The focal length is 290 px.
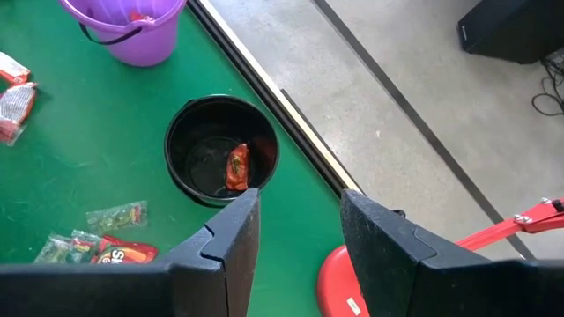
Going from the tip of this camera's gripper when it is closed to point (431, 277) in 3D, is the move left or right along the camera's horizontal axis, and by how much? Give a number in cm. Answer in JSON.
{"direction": "right", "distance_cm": 1.8}

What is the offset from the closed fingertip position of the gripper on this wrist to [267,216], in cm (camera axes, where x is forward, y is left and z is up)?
(36.7, 3.3, -8.1)

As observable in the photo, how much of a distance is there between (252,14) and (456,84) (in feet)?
4.504

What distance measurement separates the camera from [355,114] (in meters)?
1.582

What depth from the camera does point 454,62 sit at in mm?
1913

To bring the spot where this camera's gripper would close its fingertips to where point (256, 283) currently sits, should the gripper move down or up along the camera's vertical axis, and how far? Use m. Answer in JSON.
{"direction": "down", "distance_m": 0.177}

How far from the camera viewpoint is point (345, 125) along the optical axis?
154.4cm

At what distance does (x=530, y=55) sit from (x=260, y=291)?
98.51 inches

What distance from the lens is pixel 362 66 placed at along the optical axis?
66.98 inches

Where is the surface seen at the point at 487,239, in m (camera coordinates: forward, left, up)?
(0.355, -0.258, -0.105)

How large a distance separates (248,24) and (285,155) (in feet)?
4.292

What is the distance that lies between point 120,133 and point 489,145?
80.03 inches

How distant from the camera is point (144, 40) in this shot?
0.408m

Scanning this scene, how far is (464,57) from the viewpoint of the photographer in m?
1.954

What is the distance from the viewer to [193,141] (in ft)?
1.486

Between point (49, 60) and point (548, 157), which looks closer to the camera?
point (49, 60)

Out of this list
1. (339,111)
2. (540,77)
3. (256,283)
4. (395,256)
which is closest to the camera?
(395,256)

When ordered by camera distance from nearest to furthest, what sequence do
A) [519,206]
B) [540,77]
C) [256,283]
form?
[256,283], [519,206], [540,77]

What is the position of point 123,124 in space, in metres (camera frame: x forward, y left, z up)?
(0.465, 0.256, 0.051)

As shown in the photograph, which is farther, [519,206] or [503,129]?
[503,129]

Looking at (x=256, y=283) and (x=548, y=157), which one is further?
(x=548, y=157)

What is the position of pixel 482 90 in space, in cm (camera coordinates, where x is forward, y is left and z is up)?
(190.2, -134.6, 44.0)

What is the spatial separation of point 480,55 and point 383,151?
45.87 inches

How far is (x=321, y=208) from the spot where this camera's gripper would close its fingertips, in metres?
0.405

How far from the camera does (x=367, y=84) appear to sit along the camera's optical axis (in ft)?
5.476

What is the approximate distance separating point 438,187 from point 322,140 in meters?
0.710

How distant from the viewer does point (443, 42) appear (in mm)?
1943
